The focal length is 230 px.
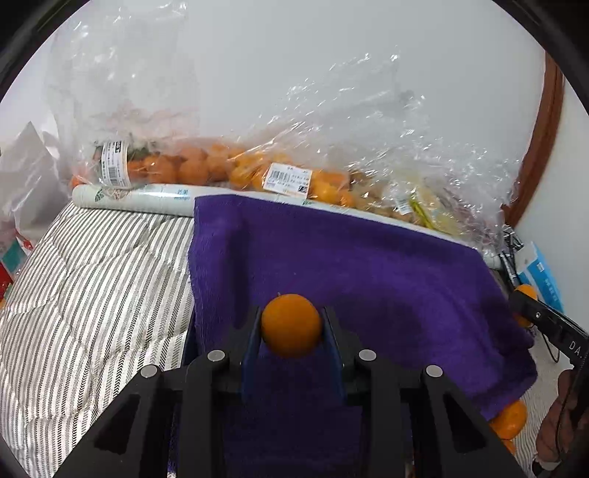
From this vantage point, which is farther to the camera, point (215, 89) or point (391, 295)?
point (215, 89)

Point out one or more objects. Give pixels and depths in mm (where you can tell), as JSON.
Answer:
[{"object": "rolled white tube", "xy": [147, 197], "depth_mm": 199}, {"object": "striped quilt", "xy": [85, 294]}, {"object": "purple towel", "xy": [368, 265], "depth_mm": 217}, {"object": "small round orange", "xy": [291, 325], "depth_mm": 99}]

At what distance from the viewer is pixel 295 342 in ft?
0.322

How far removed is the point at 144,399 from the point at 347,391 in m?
0.066

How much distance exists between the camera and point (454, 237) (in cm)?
25.5

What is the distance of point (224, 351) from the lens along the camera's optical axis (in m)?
0.078

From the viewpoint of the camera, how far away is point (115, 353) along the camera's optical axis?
0.111m

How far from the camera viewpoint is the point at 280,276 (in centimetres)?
18.5

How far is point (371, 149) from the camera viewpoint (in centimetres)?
27.7

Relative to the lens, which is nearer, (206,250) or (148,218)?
(206,250)

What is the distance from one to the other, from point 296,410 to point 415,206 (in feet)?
0.903

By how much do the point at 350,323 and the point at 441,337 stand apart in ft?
0.325

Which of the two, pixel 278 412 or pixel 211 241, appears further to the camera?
pixel 211 241

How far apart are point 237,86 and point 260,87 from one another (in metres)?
0.028

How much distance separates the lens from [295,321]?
9.9 cm

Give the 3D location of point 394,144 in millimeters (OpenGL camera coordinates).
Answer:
(150, 160, -274)

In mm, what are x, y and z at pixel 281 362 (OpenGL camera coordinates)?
(-6, -69, -135)

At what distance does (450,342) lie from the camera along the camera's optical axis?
166mm
